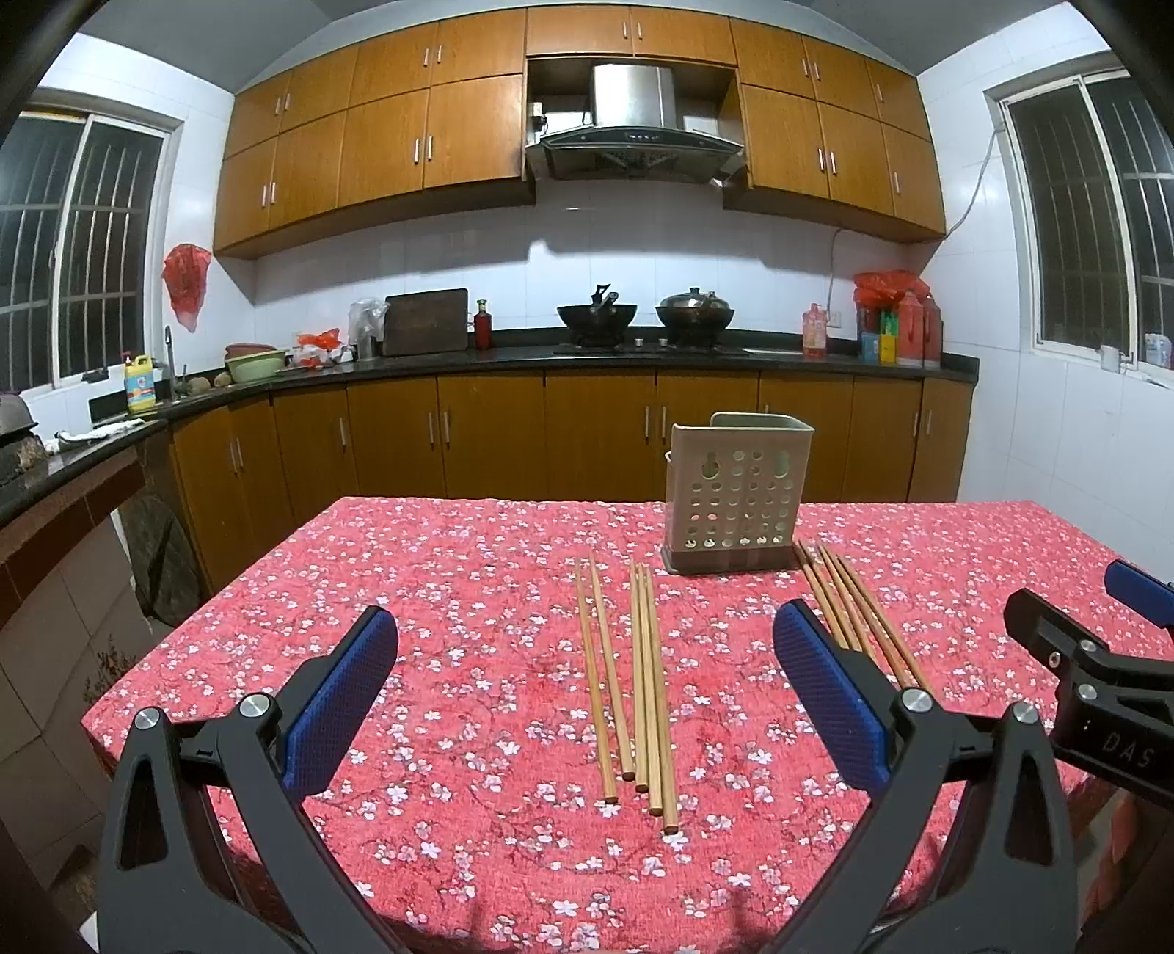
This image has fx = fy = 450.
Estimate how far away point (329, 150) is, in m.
1.36
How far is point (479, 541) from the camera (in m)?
0.48
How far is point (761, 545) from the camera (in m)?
0.41
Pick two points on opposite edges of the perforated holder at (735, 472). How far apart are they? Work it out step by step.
True size ≈ 15.5 cm
Edge pixels: (734, 571), (741, 413)
Apparent size = √((741 − 734)² + (571 − 413)²) = 158 px
